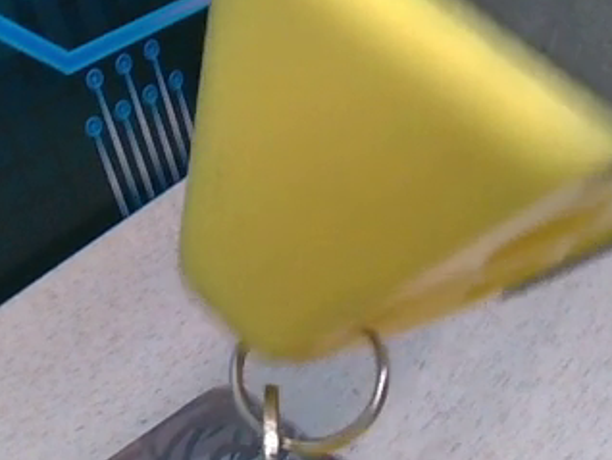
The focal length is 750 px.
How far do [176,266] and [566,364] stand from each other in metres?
0.311

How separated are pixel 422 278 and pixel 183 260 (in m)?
0.027

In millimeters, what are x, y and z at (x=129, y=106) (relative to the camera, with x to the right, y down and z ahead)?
(-170, -118, 713)

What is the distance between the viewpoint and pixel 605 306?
47.2 centimetres

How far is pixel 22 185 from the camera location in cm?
63.4

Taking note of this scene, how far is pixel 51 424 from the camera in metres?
0.468

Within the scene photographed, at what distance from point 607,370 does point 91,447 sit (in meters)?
0.303

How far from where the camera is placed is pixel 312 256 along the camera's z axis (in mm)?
63

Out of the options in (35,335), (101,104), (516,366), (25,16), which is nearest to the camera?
(516,366)

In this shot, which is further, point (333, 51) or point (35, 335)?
point (35, 335)

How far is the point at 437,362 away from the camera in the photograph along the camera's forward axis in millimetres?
456

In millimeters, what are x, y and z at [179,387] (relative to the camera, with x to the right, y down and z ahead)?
(-82, 102, 478)

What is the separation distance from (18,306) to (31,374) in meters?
0.101

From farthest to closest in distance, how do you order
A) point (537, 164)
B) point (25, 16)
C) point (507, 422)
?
point (25, 16) → point (507, 422) → point (537, 164)

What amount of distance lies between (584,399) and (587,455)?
0.128 feet

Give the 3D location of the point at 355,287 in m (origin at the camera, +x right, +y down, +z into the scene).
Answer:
(0.004, 0.005, 0.061)

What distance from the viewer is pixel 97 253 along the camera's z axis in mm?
653

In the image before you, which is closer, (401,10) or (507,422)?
(401,10)

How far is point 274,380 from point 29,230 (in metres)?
0.302

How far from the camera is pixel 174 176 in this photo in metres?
0.773

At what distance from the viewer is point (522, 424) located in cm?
40.3

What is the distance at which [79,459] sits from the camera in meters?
0.437

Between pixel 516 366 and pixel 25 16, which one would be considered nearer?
pixel 516 366
